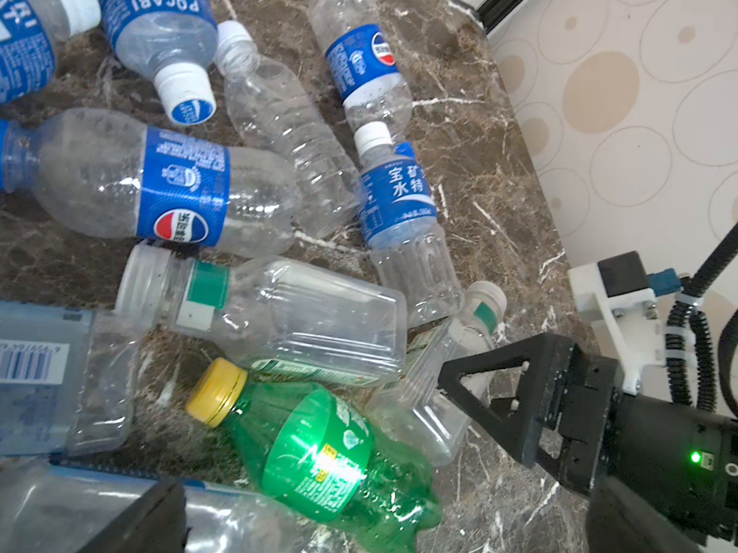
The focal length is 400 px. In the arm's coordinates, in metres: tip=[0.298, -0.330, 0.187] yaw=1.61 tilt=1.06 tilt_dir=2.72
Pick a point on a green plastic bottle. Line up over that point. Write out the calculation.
Green plastic bottle: at (323, 459)
Where the gripper would land: (207, 492)
Gap right in the picture ≈ 0.052 m
Gap up in the picture ≈ 0.013 m
Picture right, in the arm's axes = (cos(yaw), sin(yaw)) = (cos(1.61), sin(1.61)) = (-0.039, 0.999)
Picture up, in the arm's axes = (-sin(yaw), cos(yaw)) = (-0.999, -0.039)
Move = gap right · picture right + gap up · picture up = 0.052 · (-0.039, 0.999) + 0.013 · (-0.999, -0.039) = (-0.015, 0.051) m
Goal = tip + move = (0.298, -0.330) + (-0.015, 0.051) = (0.283, -0.279) m
Distance to move = √((-0.015)² + 0.051²) = 0.053 m
Lined up before moving (within 0.02 m)? 0.053 ≥ 0.02, so no
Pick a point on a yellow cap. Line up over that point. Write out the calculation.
Yellow cap: at (215, 394)
Where the gripper would land: (207, 492)
Gap right in the picture ≈ -0.002 m
Gap up in the picture ≈ 0.041 m
Picture right, in the arm's axes = (cos(yaw), sin(yaw)) = (cos(1.61), sin(1.61)) = (-0.039, 0.999)
Picture up, in the arm's axes = (-sin(yaw), cos(yaw)) = (-0.999, -0.039)
Move = gap right · picture right + gap up · picture up = -0.002 · (-0.039, 0.999) + 0.041 · (-0.999, -0.039) = (-0.041, -0.004) m
Goal = tip + move = (0.298, -0.330) + (-0.041, -0.004) = (0.257, -0.334) m
Distance to move = √((-0.041)² + (-0.004)²) = 0.041 m
Lined up before moving (within 0.02 m)? 0.041 ≥ 0.02, so no
